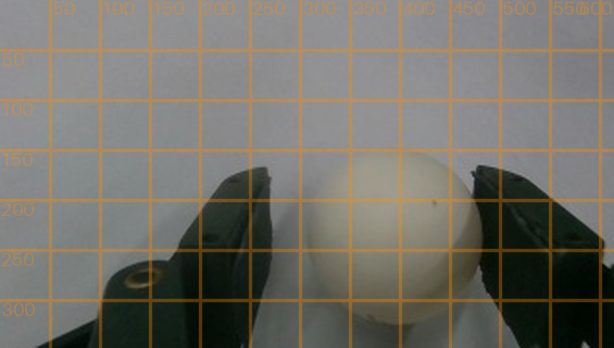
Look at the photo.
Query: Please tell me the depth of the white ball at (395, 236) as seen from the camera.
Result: 0.084 meters
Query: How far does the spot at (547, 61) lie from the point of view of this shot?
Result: 0.174 meters
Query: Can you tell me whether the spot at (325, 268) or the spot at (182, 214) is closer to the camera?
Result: the spot at (325, 268)
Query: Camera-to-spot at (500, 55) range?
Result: 0.173 meters
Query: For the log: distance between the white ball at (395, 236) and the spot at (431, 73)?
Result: 0.100 meters
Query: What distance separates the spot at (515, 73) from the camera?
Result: 0.168 meters
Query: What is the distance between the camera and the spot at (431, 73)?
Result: 0.164 meters
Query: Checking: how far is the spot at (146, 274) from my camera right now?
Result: 0.067 meters
